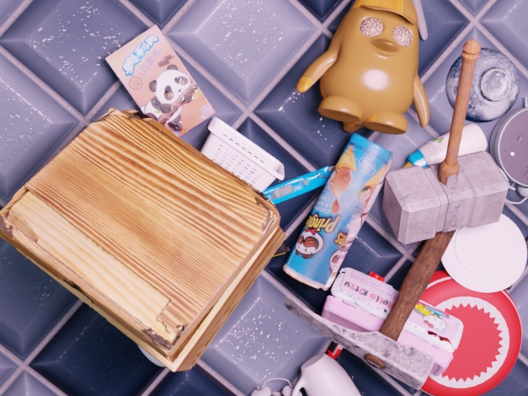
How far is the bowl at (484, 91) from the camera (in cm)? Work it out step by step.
Edges: (482, 47), (482, 122)
True size parallel to the image plane ≈ 11.2 cm
Apparent size = 122 − 47 = 75 px
Focal length ≈ 770 px
Depth = focal length × true size ÷ apparent size = 770 × 11.2 ÷ 75 = 115.0 cm
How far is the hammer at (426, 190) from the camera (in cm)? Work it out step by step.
Edges: (465, 95), (404, 243)
True size parallel to the image plane ≈ 21.7 cm
Apparent size = √((465 − 404)² + (243 − 95)²) = 160 px
Depth = focal length × true size ÷ apparent size = 770 × 21.7 ÷ 160 = 104.4 cm
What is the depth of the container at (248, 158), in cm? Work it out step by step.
Edges: (207, 126), (284, 178)
True size parallel to the image plane ≈ 13.3 cm
Apparent size = √((284 − 207)² + (178 − 126)²) = 93 px
Depth = focal length × true size ÷ apparent size = 770 × 13.3 ÷ 93 = 110.1 cm
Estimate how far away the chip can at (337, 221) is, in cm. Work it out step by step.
Edges: (374, 142), (301, 282)
True size parallel to the image plane ≈ 23.3 cm
Apparent size = √((374 − 301)² + (282 − 142)²) = 158 px
Depth = focal length × true size ÷ apparent size = 770 × 23.3 ÷ 158 = 113.6 cm
